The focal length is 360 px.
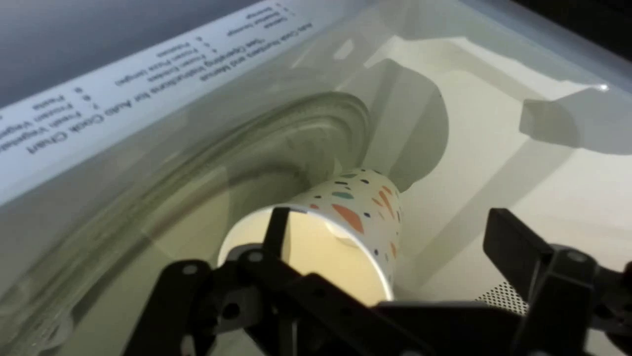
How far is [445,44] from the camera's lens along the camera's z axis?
0.665ft

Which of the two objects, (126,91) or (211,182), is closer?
(126,91)

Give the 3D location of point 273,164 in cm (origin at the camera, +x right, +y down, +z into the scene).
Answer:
(-2.2, -0.7, 17.8)

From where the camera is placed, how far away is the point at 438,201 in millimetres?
286

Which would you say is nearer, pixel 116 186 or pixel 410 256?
pixel 116 186

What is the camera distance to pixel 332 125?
20.3cm

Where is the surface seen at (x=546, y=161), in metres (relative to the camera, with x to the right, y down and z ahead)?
(0.130, -0.010, 0.207)

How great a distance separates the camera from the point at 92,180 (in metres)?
0.101

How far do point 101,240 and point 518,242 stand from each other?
14.4cm

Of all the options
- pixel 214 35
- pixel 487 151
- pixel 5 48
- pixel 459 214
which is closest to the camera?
pixel 5 48

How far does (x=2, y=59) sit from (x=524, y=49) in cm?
20.8

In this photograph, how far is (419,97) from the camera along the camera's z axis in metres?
0.241

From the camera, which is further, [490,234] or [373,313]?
[490,234]

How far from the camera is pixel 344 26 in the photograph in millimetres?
159

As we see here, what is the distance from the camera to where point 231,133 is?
0.437 feet

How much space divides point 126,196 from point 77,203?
0.045ft

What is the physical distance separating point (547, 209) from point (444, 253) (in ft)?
0.348

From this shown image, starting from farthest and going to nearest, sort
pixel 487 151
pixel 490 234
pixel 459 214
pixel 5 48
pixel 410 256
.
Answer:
1. pixel 410 256
2. pixel 459 214
3. pixel 487 151
4. pixel 490 234
5. pixel 5 48

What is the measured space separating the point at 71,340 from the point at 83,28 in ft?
0.366

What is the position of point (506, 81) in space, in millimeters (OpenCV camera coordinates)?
(101, -53, 196)

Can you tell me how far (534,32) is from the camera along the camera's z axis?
0.562ft

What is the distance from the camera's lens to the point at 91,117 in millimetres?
103
